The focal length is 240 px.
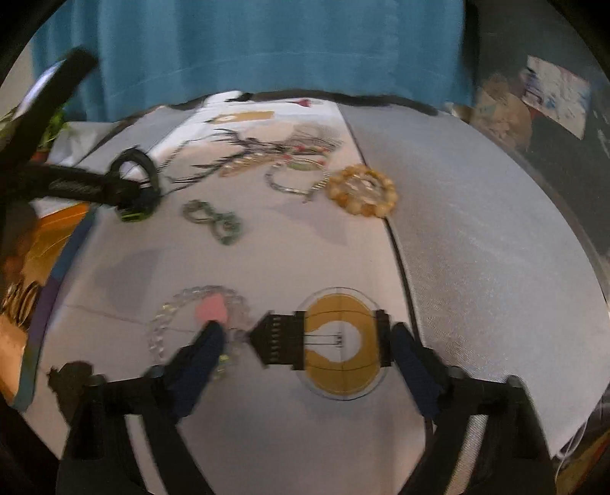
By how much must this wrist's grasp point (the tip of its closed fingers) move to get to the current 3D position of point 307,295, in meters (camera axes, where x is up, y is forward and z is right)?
(0.015, 0.006, 0.000)

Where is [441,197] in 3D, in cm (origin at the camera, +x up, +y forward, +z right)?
(6.0, 20.3, 13.7)

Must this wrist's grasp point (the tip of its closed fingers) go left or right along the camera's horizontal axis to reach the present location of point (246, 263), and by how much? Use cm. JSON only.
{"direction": "left", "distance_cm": 3.9}

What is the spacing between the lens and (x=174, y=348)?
110 mm

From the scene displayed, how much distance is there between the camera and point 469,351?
0.353 ft

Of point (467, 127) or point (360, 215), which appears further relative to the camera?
point (467, 127)

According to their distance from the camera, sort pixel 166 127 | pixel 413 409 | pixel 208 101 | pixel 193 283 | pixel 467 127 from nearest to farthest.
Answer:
1. pixel 413 409
2. pixel 193 283
3. pixel 166 127
4. pixel 467 127
5. pixel 208 101

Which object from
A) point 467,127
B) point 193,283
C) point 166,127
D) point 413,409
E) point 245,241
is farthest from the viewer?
point 467,127

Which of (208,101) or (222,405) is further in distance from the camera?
(208,101)

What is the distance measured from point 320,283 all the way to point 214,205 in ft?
0.38

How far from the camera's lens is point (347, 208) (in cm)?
18.2

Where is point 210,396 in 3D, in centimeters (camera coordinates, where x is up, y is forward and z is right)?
(-7.0, 9.5, -4.8)

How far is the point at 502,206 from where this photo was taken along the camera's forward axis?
0.669 feet

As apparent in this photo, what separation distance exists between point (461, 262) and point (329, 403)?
13.6 centimetres

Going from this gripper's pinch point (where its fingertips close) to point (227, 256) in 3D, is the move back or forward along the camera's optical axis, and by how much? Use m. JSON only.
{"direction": "forward", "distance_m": 0.024}

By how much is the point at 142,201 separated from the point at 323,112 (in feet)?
1.10

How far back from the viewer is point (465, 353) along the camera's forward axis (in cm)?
10.7

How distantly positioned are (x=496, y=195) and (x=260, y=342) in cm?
31.1

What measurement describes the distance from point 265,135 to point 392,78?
318 millimetres

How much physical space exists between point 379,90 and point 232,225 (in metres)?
0.43

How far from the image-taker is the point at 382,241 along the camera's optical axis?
0.534 ft

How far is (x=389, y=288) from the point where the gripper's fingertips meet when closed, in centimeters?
5.4

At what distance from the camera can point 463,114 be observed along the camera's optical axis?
17.58 inches

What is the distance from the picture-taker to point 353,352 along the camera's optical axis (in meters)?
0.11

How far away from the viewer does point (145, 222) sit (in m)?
0.18

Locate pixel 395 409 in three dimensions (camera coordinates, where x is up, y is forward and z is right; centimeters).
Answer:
(-7.5, 9.2, 4.4)

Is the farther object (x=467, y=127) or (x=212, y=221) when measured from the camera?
(x=467, y=127)
